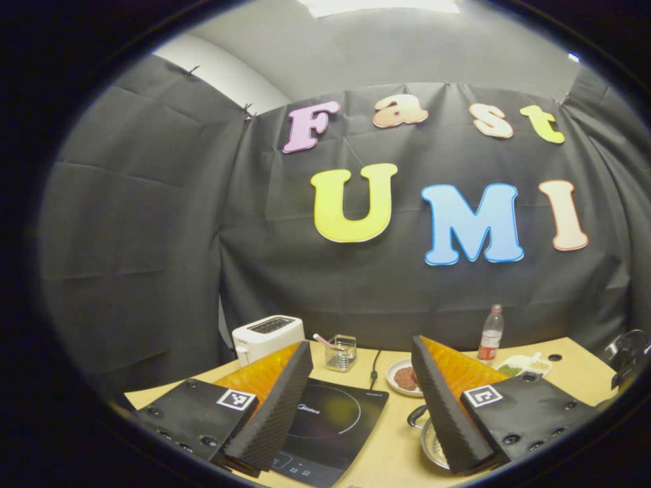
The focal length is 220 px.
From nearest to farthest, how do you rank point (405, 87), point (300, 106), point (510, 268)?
1. point (510, 268)
2. point (405, 87)
3. point (300, 106)

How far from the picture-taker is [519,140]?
0.547 metres

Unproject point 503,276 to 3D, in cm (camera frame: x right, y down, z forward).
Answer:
(61.6, 12.8, 56.1)

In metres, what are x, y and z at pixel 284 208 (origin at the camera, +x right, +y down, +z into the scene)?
(-0.185, -0.178, 0.940)

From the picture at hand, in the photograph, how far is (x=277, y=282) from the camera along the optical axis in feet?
2.976

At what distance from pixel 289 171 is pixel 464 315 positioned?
39.90 inches

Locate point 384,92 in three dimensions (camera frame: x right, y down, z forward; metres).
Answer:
(0.271, -0.919, 0.849)

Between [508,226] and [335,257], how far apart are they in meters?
0.681

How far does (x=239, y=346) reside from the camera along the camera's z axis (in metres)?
0.521

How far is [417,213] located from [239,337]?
74.3 centimetres

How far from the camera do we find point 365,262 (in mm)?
785

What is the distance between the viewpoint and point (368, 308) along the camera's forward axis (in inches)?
30.04

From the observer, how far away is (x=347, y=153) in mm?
866

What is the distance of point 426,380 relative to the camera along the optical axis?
91 millimetres

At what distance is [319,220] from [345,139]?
1.482ft

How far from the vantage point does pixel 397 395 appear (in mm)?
421

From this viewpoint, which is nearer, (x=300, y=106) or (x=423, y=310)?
(x=423, y=310)

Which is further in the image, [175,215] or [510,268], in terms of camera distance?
[175,215]

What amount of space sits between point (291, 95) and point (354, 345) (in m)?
2.901

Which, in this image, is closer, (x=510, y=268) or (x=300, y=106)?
(x=510, y=268)

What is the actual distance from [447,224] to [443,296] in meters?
0.296

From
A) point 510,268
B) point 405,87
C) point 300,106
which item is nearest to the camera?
point 510,268

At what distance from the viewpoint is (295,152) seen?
3.236 ft
